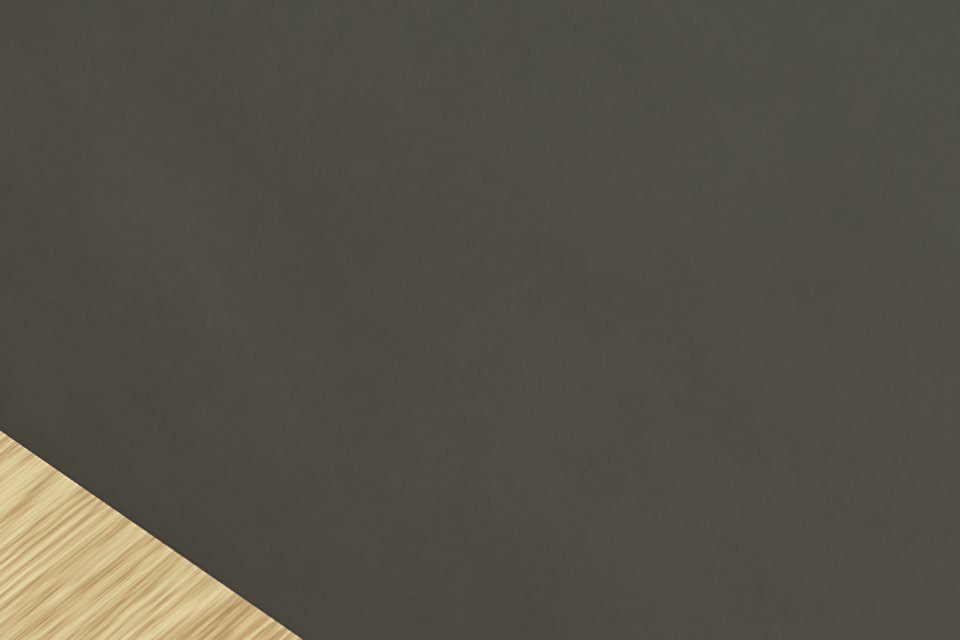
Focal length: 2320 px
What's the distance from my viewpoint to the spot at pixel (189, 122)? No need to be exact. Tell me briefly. 0.38 meters from the camera.
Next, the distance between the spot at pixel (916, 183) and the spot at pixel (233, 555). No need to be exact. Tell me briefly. They're about 0.21 meters apart.
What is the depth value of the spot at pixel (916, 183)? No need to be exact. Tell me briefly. Roughly 0.28 meters from the viewpoint.
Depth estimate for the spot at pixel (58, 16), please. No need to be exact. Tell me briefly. 0.39 meters, roughly.
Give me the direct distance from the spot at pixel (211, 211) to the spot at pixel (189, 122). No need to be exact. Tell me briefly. Approximately 0.02 meters.
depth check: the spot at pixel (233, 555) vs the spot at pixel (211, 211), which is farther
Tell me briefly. The spot at pixel (233, 555) is more distant.
